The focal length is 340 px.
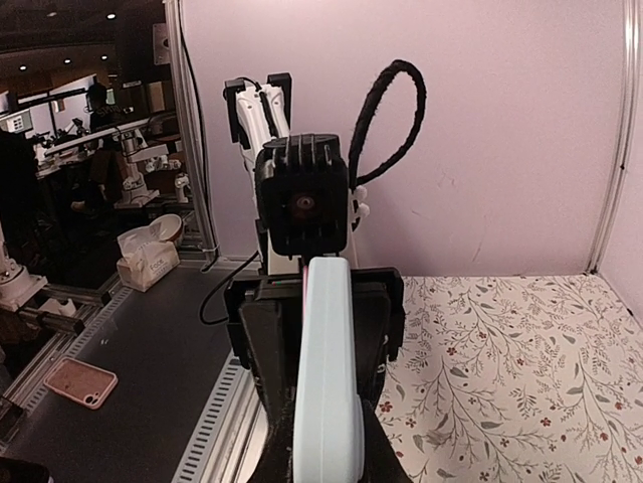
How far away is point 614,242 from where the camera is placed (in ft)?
2.102

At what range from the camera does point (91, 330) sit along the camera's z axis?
61.9 centimetres

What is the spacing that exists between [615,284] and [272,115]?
85.7 centimetres

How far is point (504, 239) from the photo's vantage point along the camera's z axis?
0.752 m

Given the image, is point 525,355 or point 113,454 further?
point 525,355

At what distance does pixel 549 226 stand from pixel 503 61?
1.340 feet

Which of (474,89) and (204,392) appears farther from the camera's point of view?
(474,89)

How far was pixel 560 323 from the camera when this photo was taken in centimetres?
55.7

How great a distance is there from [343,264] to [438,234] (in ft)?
2.353

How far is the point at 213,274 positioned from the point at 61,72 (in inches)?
181.62

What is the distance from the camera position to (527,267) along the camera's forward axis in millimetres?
774

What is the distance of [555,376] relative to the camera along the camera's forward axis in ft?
1.476

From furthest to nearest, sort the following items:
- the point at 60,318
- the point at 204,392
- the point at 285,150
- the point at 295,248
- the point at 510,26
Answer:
1. the point at 60,318
2. the point at 510,26
3. the point at 204,392
4. the point at 295,248
5. the point at 285,150

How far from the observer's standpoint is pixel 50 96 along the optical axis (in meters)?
2.689

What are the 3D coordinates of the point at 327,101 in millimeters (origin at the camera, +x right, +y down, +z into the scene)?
(8, -283, 665)

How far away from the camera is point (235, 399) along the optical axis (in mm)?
479

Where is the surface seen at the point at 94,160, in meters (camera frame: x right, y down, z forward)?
(-1.256, -0.432, 1.564)

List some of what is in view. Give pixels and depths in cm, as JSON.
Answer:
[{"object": "case", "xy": [327, 453], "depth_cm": 5.3}]
